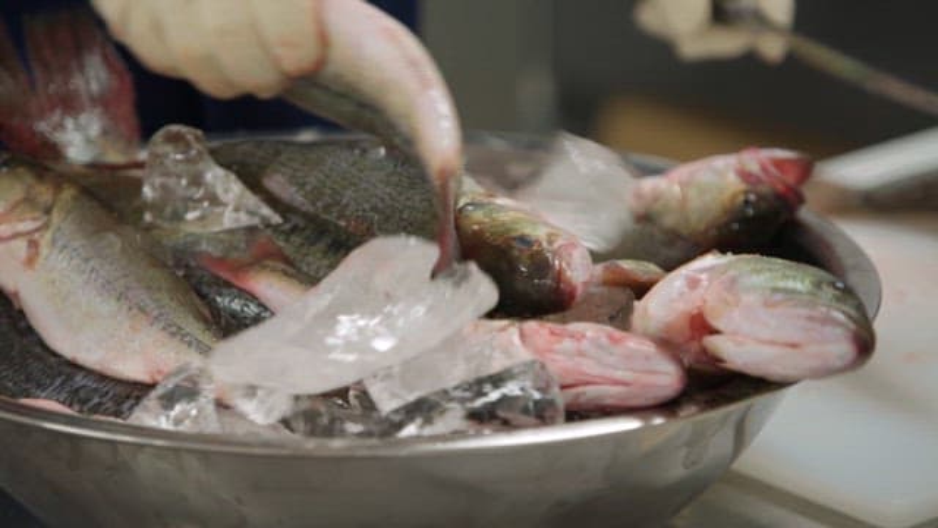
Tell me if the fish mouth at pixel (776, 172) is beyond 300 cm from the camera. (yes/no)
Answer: No
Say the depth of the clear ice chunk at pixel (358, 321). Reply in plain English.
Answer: Measured from the camera, the clear ice chunk at pixel (358, 321) is 88.6 cm away.
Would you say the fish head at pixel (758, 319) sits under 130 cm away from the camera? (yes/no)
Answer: Yes
